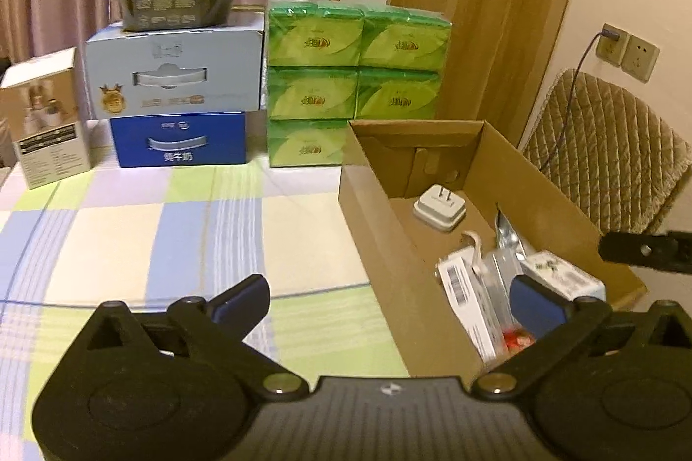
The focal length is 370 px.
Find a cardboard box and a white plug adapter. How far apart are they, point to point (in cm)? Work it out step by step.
Cardboard box: pixel (392, 160), depth ~ 50.0 cm
White plug adapter: pixel (438, 206), depth ~ 50.4 cm
Difference in the image plane ~ 9.0 cm
Depth difference = 50.4 - 50.0 = 0.4 cm
Straight-line distance = sqrt(difference in the image plane**2 + depth difference**2) = sqrt(9.0**2 + 0.4**2) = 9.0 cm
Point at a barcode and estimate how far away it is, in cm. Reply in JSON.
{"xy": [455, 279], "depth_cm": 32.4}
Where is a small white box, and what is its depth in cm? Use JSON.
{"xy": [558, 275], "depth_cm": 31.8}
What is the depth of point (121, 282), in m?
0.328
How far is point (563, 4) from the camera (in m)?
0.808
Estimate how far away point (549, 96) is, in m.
0.862
